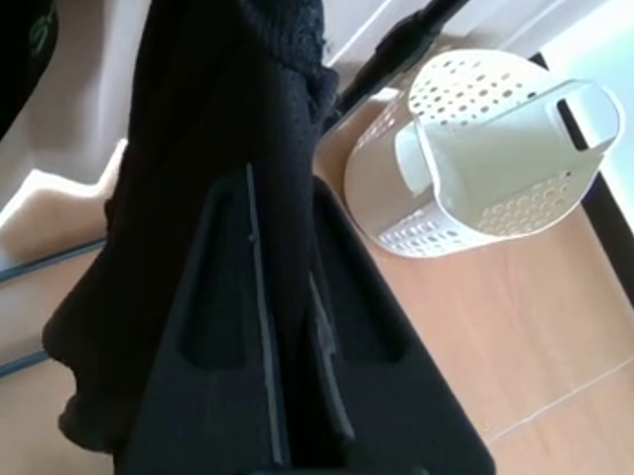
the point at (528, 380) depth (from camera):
145.4 cm.
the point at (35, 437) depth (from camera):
101.2 cm.
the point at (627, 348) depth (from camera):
158.4 cm.
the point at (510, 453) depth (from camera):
138.5 cm.
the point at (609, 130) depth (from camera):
124.0 cm.
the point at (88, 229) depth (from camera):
115.0 cm.
